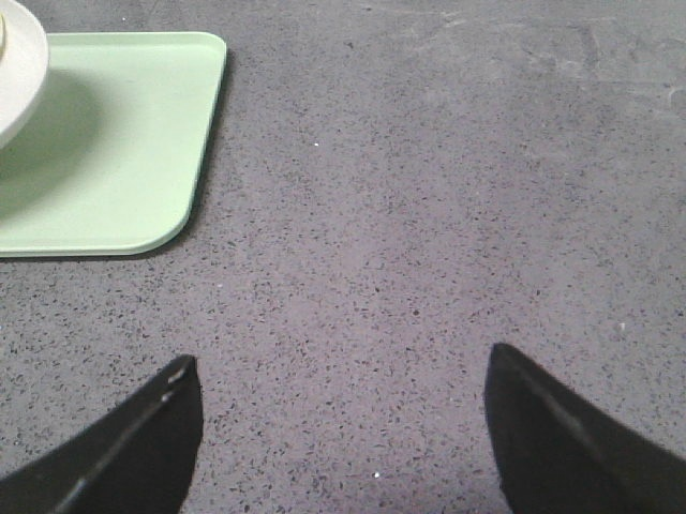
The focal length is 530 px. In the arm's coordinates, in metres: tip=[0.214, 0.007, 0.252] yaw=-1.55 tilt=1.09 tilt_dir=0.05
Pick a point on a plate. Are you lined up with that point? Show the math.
Plate: pixel (25, 54)
Spot straight below the gripper: below the image
Gap right in the image ≈ -0.224 m
Gap up in the image ≈ 0.292 m
Image right, in the arm's axes = (cos(yaw), sin(yaw)) = (cos(-1.55), sin(-1.55)) = (0.021, -1.000)
Image up, in the arm's axes = (-sin(yaw), cos(yaw)) = (1.000, 0.021)
Move = gap right × image right + gap up × image up = -0.224 × (0.021, -1.000) + 0.292 × (1.000, 0.021) = (0.287, 0.230) m
Goal = tip + move = (0.214, 0.007) + (0.287, 0.230) = (0.501, 0.237) m
Length of the move = √(0.287² + 0.230²) = 0.368 m
Lined up (within 0.02 m)? 0.368 ≥ 0.02, so no
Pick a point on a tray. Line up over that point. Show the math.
Tray: pixel (99, 171)
Spot straight below the gripper: below the image
Gap right in the image ≈ -0.185 m
Gap up in the image ≈ 0.241 m
Image right, in the arm's axes = (cos(yaw), sin(yaw)) = (cos(-1.55), sin(-1.55)) = (0.021, -1.000)
Image up, in the arm's axes = (-sin(yaw), cos(yaw)) = (1.000, 0.021)
Move = gap right × image right + gap up × image up = -0.185 × (0.021, -1.000) + 0.241 × (1.000, 0.021) = (0.237, 0.190) m
Goal = tip + move = (0.214, 0.007) + (0.237, 0.190) = (0.451, 0.197) m
Length of the move = √(0.237² + 0.190²) = 0.304 m
Lined up to begin with (within 0.02 m)? 0.304 ≥ 0.02, so no
